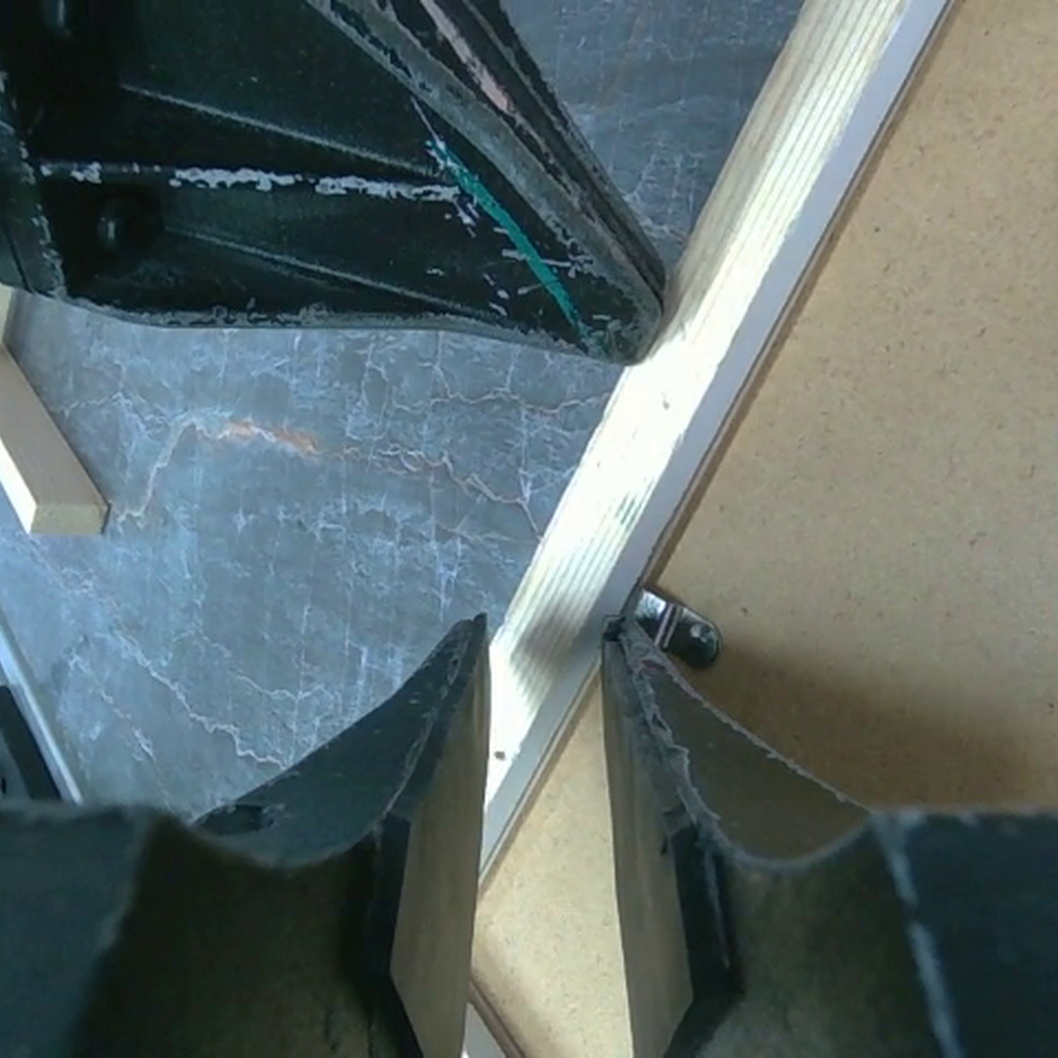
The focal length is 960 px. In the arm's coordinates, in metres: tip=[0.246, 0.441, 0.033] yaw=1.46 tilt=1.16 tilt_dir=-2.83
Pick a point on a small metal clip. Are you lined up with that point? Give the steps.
Small metal clip: at (679, 629)
Where the gripper would land if it went straight down: (569, 639)
Error right in the image ~ 0.019 m
Error up in the image ~ 0.002 m
Image right, in the arm's axes = (cos(yaw), sin(yaw)) = (cos(1.46), sin(1.46)) = (0.111, 0.994)
Image up, in the arm's axes = (-sin(yaw), cos(yaw)) = (-0.994, 0.111)
Move = error right * image right + error up * image up = 0.019 * (0.111, 0.994) + 0.002 * (-0.994, 0.111) = (0.000, 0.019) m
New position = tip + move = (0.246, 0.441) + (0.000, 0.019) = (0.246, 0.460) m
Distance to move = sqrt(0.000**2 + 0.019**2) = 0.019 m
Lined up (within 0.02 m)? 0.019 < 0.02, so yes
